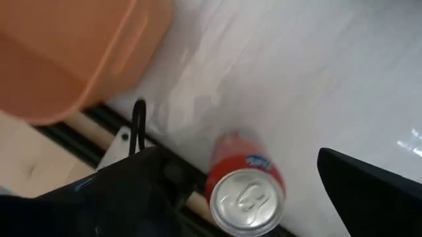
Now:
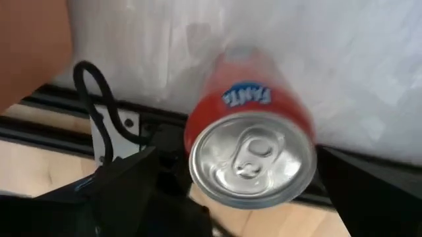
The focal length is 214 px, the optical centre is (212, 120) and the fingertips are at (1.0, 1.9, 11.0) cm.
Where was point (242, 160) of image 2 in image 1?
[244, 197]
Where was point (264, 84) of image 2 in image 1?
[267, 159]
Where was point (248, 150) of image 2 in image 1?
[250, 192]
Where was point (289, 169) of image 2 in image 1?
[266, 214]
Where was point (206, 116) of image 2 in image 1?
[233, 165]
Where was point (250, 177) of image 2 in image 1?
[244, 210]
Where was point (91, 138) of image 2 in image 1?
[104, 150]
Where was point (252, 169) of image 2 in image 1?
[248, 205]
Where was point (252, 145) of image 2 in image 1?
[253, 190]
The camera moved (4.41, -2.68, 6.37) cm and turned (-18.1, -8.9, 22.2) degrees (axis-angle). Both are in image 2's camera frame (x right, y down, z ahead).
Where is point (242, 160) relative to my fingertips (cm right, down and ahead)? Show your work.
In image 1: (244, 197)
Lens distortion: small
Without the rotation = (244, 197) rotated by (18.1, 8.9, -22.2) degrees = (290, 106)
Parallax in y = 106 − 160 = -54 px
Pixels from centre = 106 − 120 = -14 px
Depth = (focal length × move down − pixels from centre × move ahead) / parallax = (214 × (-2.68) − (-14) × 6.37) / (-54) = (-573.52 − (-89.18)) / (-54) = -484.34 / (-54) = 9.0 cm
Right of the camera = (x − centre x) × depth / focal length = (242 − 212) × 9.0 / 214 = 1.3 cm
Down from the camera = (y − centre y) × depth / focal length = (160 − 120) × 9.0 / 214 = 1.7 cm
From the fingertips = (right, down, depth) − fingertips = (1.3, 1.7, 9.0) − (1.0, 1.9, 11.0) = (0.3, -0.2, -2.0) cm
Between the fingers? yes
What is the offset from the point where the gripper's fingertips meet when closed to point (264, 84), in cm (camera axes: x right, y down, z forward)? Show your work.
In image 1: (267, 159)
Lens distortion: small
Without the rotation = (267, 159) rotated by (18.1, 8.9, -22.2) degrees = (302, 61)
Parallax in x = 302 − 264 = 38 px
Pixels from centre = 302 − 212 = 90 px
Depth = (focal length × move right − pixels from centre × move ahead) / parallax = (214 × 4.41 − 90 × 6.37) / 38 = (943.74 − 573.3) / 38 = 370.44 / 38 = 9.7 cm
Right of the camera = (x − centre x) × depth / focal length = (264 − 212) × 9.7 / 214 = 2.4 cm
Down from the camera = (y − centre y) × depth / focal length = (84 − 120) × 9.7 / 214 = -1.6 cm
From the fingertips = (right, down, depth) − fingertips = (2.4, -1.6, 9.7) − (1.0, 1.9, 11.0) = (1.4, -3.5, -1.3) cm
Between the fingers? no
